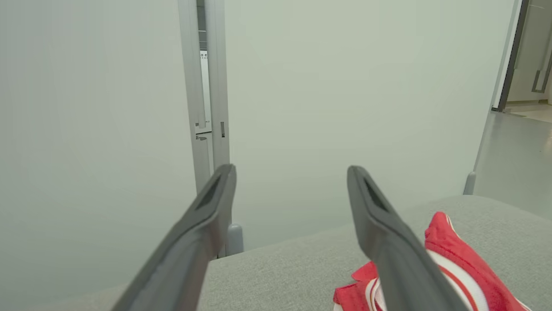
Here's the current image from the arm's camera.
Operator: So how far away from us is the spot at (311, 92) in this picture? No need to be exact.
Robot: Approximately 26 inches.
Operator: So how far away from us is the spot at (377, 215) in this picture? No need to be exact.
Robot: Approximately 3 inches.
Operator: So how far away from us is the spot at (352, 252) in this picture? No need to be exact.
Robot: Approximately 16 inches.
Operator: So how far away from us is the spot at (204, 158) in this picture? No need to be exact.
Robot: Approximately 24 inches.
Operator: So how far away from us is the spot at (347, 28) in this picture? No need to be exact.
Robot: Approximately 26 inches.
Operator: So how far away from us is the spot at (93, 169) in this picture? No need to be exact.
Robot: Approximately 21 inches.
